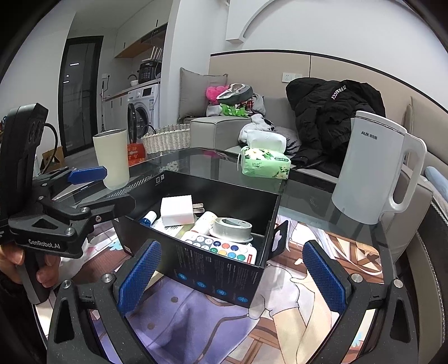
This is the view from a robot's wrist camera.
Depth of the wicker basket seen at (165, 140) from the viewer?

109.1 cm.

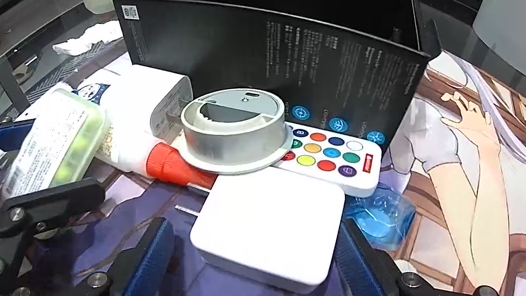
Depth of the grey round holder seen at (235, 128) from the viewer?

12.4 cm.

